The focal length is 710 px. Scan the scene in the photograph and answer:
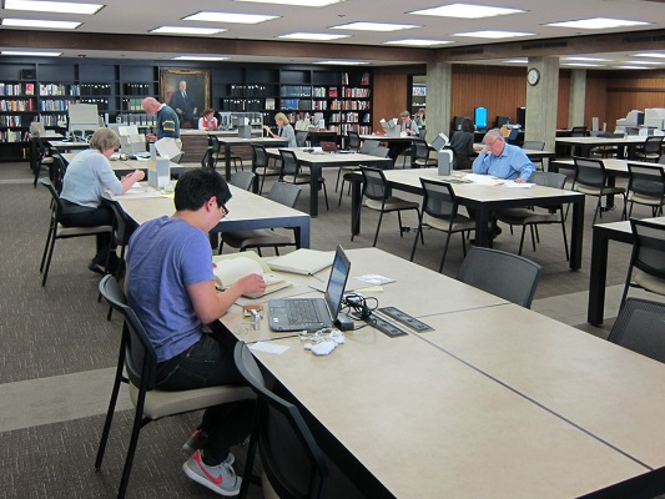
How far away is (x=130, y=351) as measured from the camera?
2695 mm

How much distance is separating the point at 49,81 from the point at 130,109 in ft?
6.08

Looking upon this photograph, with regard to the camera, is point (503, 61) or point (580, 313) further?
point (503, 61)

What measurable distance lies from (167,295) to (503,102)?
61.9ft

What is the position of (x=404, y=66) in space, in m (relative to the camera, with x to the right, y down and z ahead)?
(1.93, -4.88, 18.81)

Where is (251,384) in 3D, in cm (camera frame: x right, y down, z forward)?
(-20, 34, 177)

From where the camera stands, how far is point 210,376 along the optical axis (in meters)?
2.58

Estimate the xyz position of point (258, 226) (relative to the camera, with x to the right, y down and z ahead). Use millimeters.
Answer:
(-476, -150, 4599)

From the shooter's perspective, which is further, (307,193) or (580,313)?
(307,193)

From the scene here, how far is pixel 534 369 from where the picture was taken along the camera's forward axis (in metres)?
2.13

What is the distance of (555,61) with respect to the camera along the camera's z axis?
1339 centimetres

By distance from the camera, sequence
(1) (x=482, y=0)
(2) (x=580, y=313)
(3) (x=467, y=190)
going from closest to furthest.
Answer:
(2) (x=580, y=313) → (3) (x=467, y=190) → (1) (x=482, y=0)

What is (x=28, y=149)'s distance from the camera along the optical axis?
16.7 metres

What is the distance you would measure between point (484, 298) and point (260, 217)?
213 centimetres

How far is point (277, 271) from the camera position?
3.29 meters

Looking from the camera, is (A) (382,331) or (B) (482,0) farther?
(B) (482,0)

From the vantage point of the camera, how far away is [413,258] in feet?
21.9

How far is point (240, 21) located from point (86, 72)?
25.8 ft

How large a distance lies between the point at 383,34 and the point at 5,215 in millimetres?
6649

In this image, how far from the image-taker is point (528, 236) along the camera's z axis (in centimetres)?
770

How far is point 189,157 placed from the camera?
558 inches

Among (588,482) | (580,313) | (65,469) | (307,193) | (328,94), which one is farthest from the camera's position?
(328,94)

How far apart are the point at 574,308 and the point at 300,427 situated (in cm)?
392
